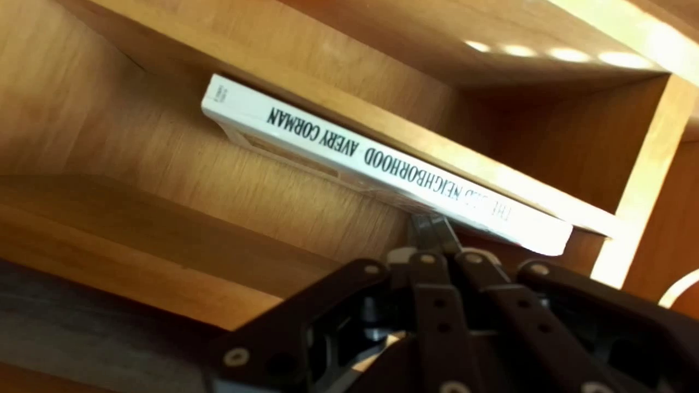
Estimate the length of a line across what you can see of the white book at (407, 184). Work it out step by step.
Real span ≈ 17.8 cm
Opposite edges: (203, 98), (563, 250)
Span in pixels = √((563 - 203)² + (250 - 98)²) = 391 px
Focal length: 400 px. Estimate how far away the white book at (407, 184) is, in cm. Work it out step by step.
Distance from the camera = focal length × real span / span in pixels = 400 × 17.8 / 391 = 18.2 cm
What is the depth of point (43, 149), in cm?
19.1
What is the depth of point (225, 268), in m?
0.169
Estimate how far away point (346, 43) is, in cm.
29.8
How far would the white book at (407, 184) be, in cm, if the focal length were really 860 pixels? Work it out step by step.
Distance from the camera = focal length × real span / span in pixels = 860 × 17.8 / 391 = 39.2 cm
